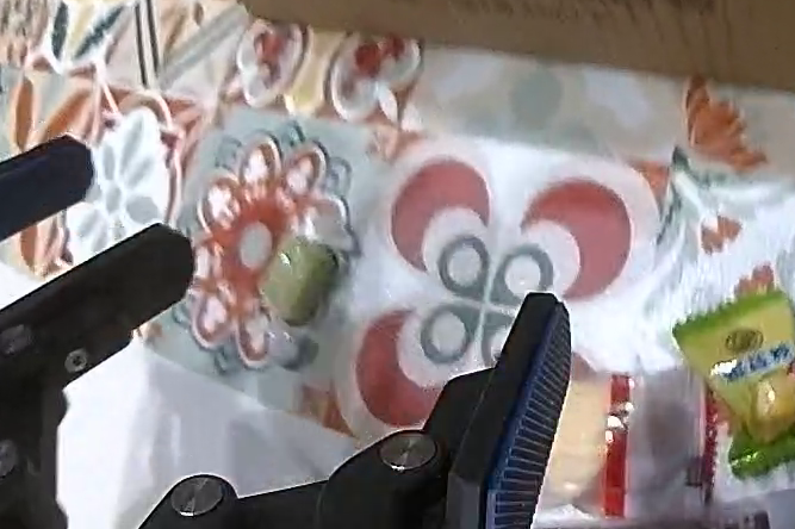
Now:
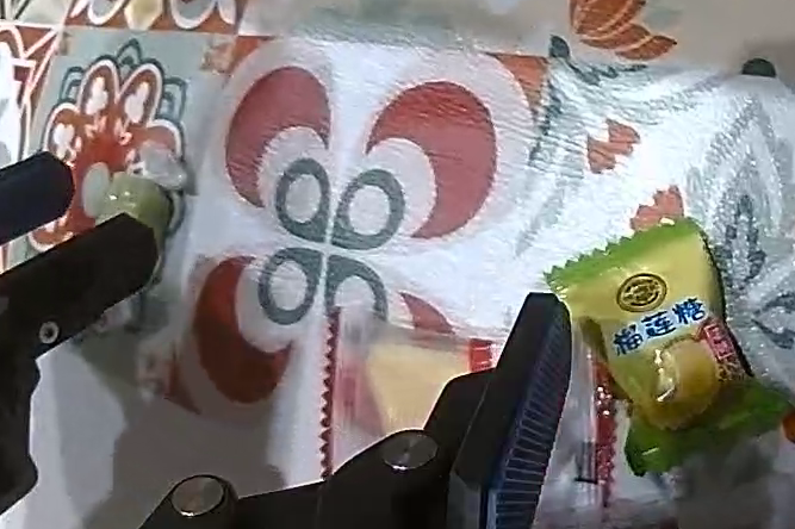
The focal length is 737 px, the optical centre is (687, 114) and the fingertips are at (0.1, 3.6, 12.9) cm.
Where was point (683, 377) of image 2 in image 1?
[775, 400]
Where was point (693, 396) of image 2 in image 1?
[782, 414]
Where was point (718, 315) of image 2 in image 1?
out of view
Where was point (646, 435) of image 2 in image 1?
[746, 445]
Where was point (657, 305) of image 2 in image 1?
[755, 349]
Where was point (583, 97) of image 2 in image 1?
[698, 196]
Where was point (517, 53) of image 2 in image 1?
[647, 160]
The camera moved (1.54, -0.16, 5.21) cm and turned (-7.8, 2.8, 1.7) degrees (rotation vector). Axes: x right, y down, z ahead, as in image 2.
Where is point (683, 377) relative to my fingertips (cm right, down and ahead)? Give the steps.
In image 1: (775, 400)
Lens distortion: too large to triangulate
Depth ≈ 12.5 cm
Right of the camera ≈ -0.1 cm
Down from the camera ≈ 4.7 cm
From the fingertips = (right, down, depth) - fingertips = (-0.1, 4.7, 12.5) - (0.1, 3.6, 12.9) = (-0.2, 1.1, -0.4) cm
Between the fingers? yes
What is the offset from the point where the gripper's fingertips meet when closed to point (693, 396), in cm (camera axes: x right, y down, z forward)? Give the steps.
In image 1: (782, 414)
Lens distortion: too large to triangulate
Depth ≈ 12.4 cm
Right of the camera ≈ 0.1 cm
Down from the camera ≈ 5.0 cm
From the fingertips = (right, down, depth) - fingertips = (0.1, 5.0, 12.4) - (0.1, 3.6, 12.9) = (0.0, 1.4, -0.5) cm
Between the fingers? maybe
